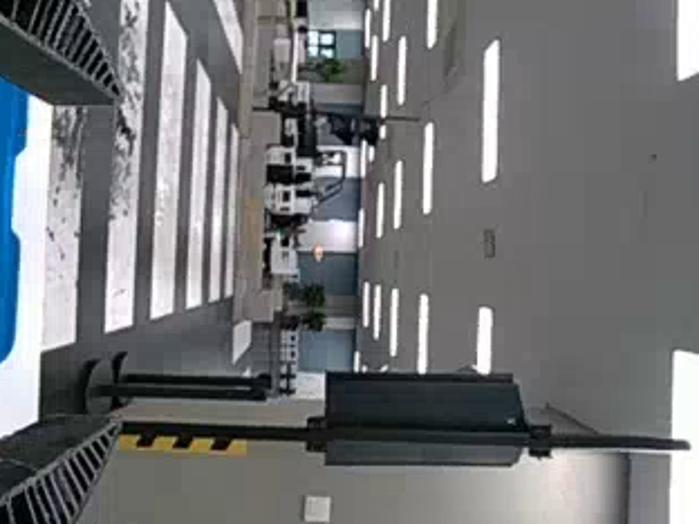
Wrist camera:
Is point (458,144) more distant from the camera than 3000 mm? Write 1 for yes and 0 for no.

1

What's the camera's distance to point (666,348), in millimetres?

2246

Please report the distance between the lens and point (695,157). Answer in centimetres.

210.4

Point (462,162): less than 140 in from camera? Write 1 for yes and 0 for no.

0

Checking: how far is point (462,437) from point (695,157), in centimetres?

152.2

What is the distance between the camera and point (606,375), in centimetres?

267.2

